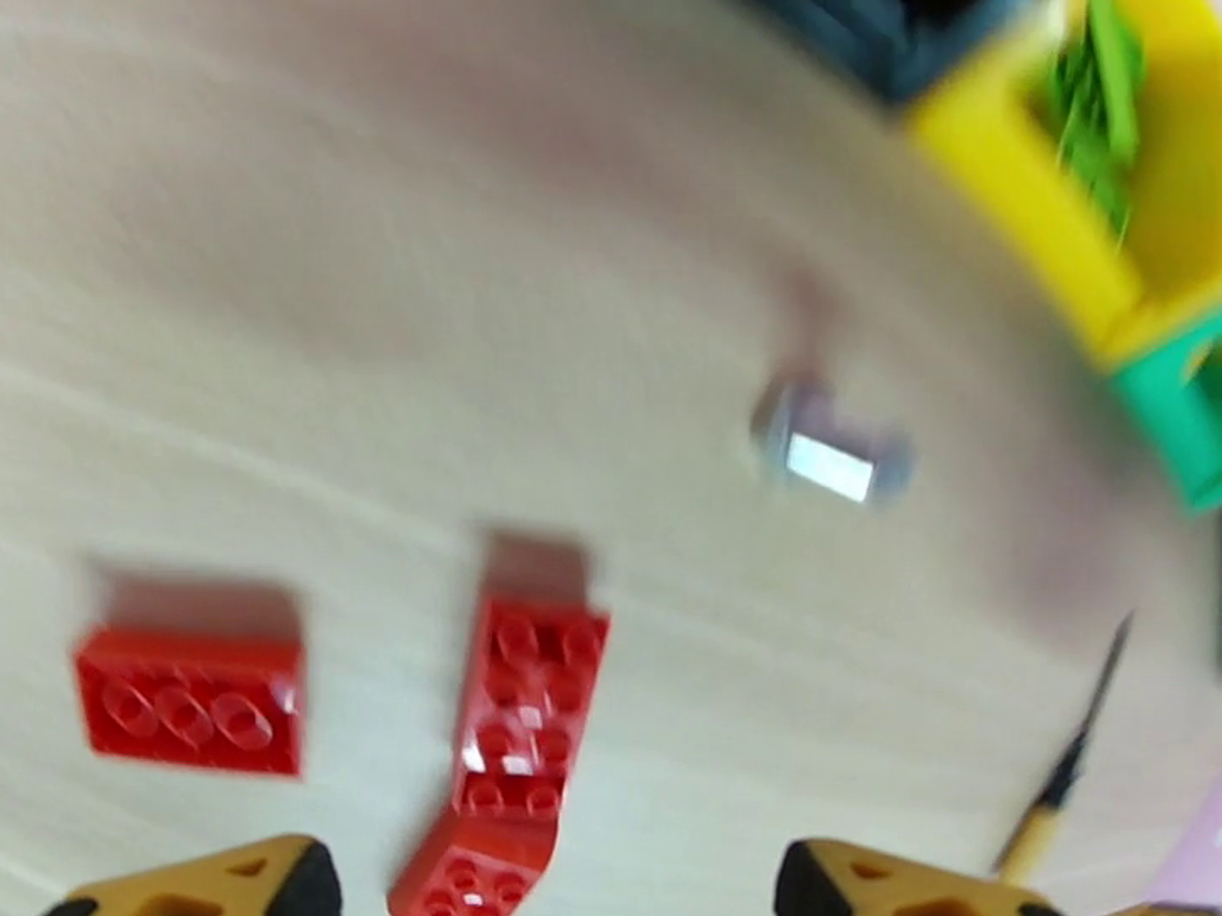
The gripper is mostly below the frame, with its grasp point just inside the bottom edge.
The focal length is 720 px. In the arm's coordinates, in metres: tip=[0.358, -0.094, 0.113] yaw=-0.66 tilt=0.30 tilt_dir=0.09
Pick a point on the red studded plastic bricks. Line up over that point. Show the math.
Red studded plastic bricks: at (526, 712)
Going straight down, the gripper lands at: (479, 632)
Gap right in the image: about 0.011 m
Gap up in the image: about -0.023 m
Image right, in the arm's axes = (cos(yaw), sin(yaw)) = (cos(-0.66), sin(-0.66)) = (0.790, -0.613)
Image up, in the arm's axes = (-sin(yaw), cos(yaw)) = (0.613, 0.790)
Move = gap right * image right + gap up * image up = 0.011 * (0.790, -0.613) + (-0.023) * (0.613, 0.790) = (-0.005, -0.025) m
New position = tip + move = (0.358, -0.094) + (-0.005, -0.025) = (0.353, -0.119) m
Length of the move = sqrt((-0.005)^2 + (-0.025)^2) = 0.025 m
Already lined up (within 0.02 m)? 0.025 >= 0.02, so no
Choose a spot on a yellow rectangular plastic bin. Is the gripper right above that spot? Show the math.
Yellow rectangular plastic bin: at (1038, 185)
Going straight down, the gripper lands at: (479, 632)
Gap right in the image: about 0.148 m
Gap up in the image: about 0.125 m
Image right, in the arm's axes = (cos(yaw), sin(yaw)) = (cos(-0.66), sin(-0.66)) = (0.790, -0.613)
Image up, in the arm's axes = (-sin(yaw), cos(yaw)) = (0.613, 0.790)
Move = gap right * image right + gap up * image up = 0.148 * (0.790, -0.613) + 0.125 * (0.613, 0.790) = (0.194, 0.008) m
New position = tip + move = (0.358, -0.094) + (0.194, 0.008) = (0.552, -0.086) m
Length of the move = sqrt(0.194^2 + 0.008^2) = 0.194 m
Lined up (within 0.02 m)? 0.194 >= 0.02, so no
